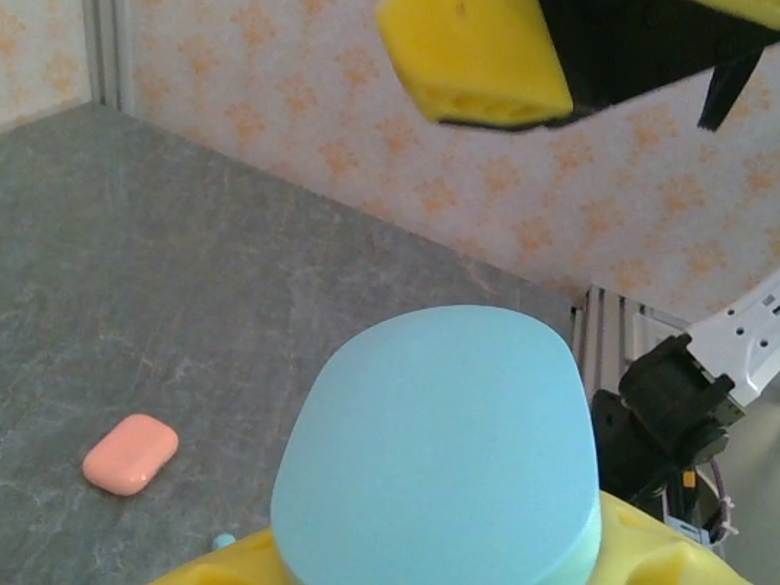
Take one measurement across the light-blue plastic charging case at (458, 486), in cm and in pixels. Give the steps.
Real size ≈ 3.7 cm
Edges: (271, 502), (597, 475)
Size in pixels = √((597 − 271)² + (502 − 475)²) = 327 px
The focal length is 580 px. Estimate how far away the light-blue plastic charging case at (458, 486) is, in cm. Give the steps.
Depth = focal length × real size / size in pixels = 580 × 3.7 / 327 = 6.6 cm
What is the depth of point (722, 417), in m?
0.43
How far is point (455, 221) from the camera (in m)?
0.79
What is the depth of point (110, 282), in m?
0.54
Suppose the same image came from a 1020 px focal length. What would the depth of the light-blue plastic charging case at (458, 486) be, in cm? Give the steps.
Depth = focal length × real size / size in pixels = 1020 × 3.7 / 327 = 11.5 cm
